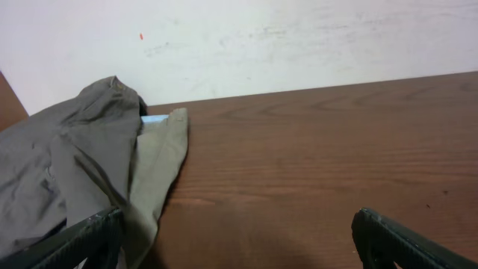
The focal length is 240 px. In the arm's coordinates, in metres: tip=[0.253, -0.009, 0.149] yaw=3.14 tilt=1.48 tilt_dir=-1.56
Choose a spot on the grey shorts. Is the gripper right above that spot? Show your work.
Grey shorts: at (67, 172)
Spot straight below the gripper: below the image
Offset right in the image ~ -0.174 m
Offset up in the image ~ 0.116 m
Image right, in the arm's axes = (cos(yaw), sin(yaw)) = (cos(3.14), sin(3.14)) = (-1.000, 0.002)
Image up, in the arm's axes = (-sin(yaw), cos(yaw)) = (-0.002, -1.000)
Move = offset right * image right + offset up * image up = -0.174 * (-1.000, 0.002) + 0.116 * (-0.002, -1.000) = (0.174, -0.116) m
New position = tip + move = (0.253, -0.009) + (0.174, -0.116) = (0.427, -0.125) m
Distance to move = sqrt(0.174**2 + (-0.116)**2) = 0.209 m
Lined up (within 0.02 m)? 0.209 >= 0.02, so no
